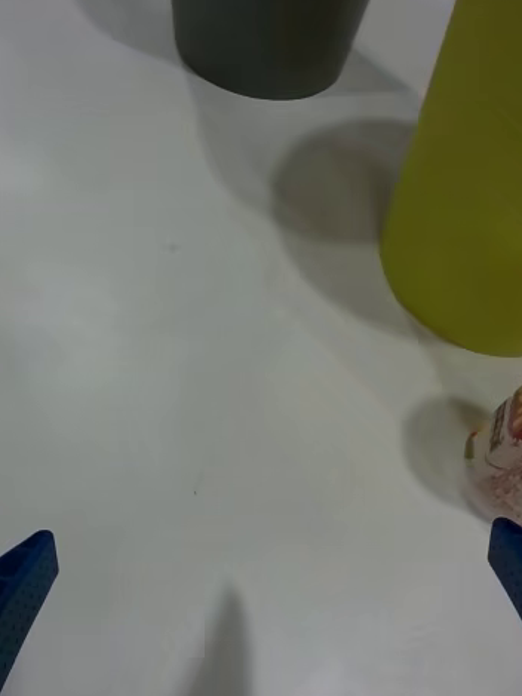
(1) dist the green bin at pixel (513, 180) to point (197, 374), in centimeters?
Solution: Best guess: 20.0 centimeters.
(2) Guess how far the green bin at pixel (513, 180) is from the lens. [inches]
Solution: Close to 11.3 inches.
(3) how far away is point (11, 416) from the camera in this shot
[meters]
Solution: Depth: 0.314 meters.
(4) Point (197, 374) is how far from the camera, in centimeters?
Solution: It's 35.2 centimeters away.
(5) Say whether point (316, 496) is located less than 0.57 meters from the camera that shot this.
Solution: yes
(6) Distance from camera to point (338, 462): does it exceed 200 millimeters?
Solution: yes
